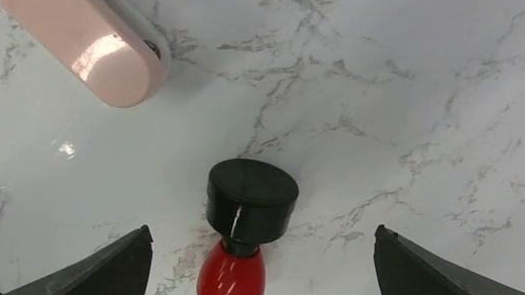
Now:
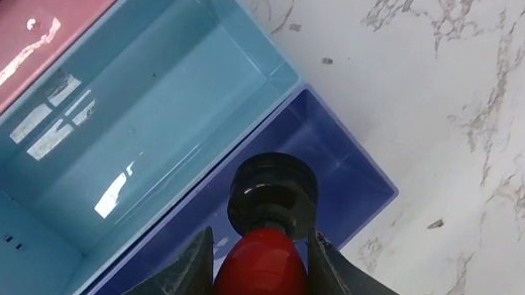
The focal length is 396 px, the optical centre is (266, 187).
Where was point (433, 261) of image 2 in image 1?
out of view
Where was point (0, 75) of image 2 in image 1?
out of view
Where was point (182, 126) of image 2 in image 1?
out of view
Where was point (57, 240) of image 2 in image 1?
out of view
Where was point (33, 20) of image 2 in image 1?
out of view
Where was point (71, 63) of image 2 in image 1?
out of view
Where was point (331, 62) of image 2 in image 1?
out of view
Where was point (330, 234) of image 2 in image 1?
moved
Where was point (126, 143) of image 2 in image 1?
out of view
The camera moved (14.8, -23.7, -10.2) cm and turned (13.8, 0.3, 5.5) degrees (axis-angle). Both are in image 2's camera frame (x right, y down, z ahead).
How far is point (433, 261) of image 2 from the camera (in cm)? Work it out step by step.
Same point in image 1: out of view, so can't triangulate
Estimated depth ~ 29.4 cm
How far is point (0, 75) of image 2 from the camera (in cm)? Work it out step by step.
Same point in image 1: out of view, so can't triangulate
Estimated depth ~ 21.1 cm
